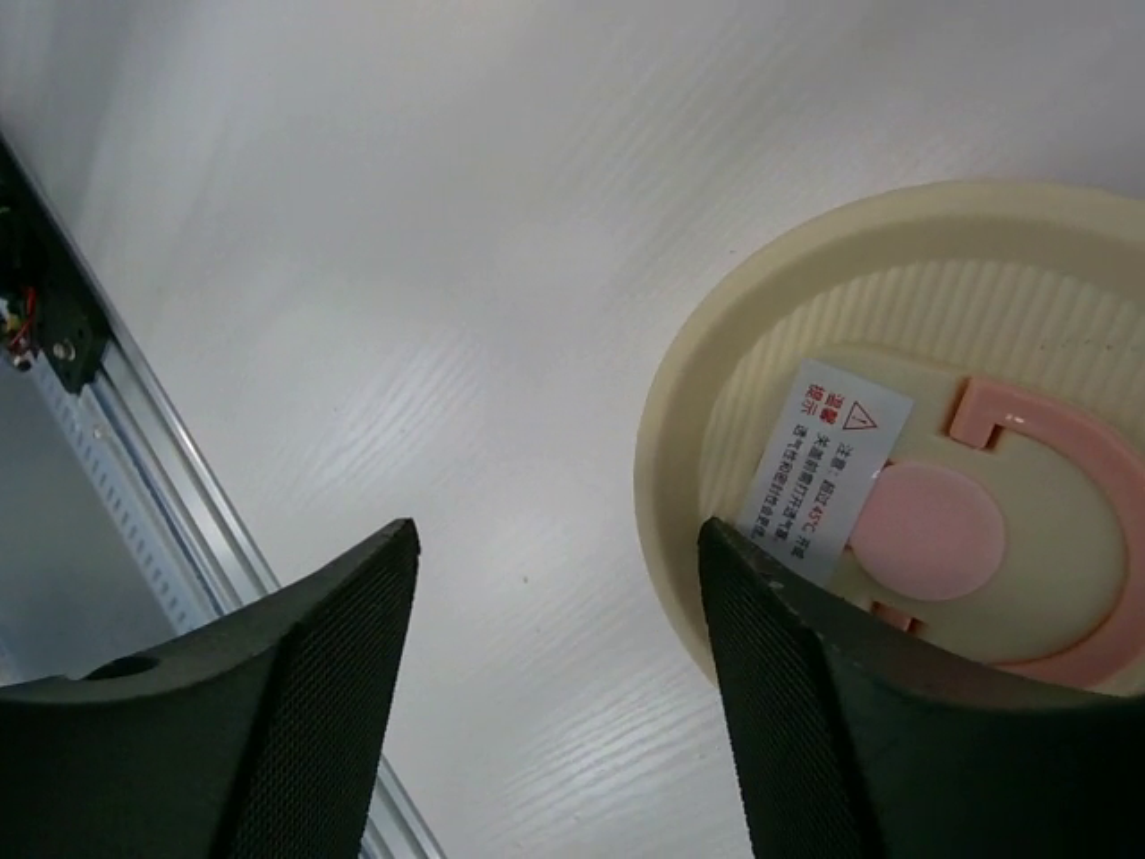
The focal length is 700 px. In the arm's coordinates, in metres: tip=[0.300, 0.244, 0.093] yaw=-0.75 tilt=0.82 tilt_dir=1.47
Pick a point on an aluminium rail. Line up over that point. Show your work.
Aluminium rail: pixel (108, 448)
Going straight down, the gripper lands at: (701, 447)
Offset right in the picture ≈ -0.405 m
Offset up in the picture ≈ -0.064 m
Picture right, in the arm's axes = (cos(yaw), sin(yaw)) = (cos(-0.75), sin(-0.75)) = (0.732, -0.682)
Picture up, in the arm's axes = (-sin(yaw), cos(yaw)) = (0.682, 0.732)
Move = offset right × picture right + offset up × picture up = -0.405 × (0.732, -0.682) + (-0.064) × (0.682, 0.732) = (-0.340, 0.229) m
New position = tip + move = (0.300, 0.244) + (-0.340, 0.229) = (-0.040, 0.473) m
Length of the move = √((-0.340)² + 0.229²) = 0.410 m
Lined up before moving (within 0.02 m)? 0.410 ≥ 0.02, so no
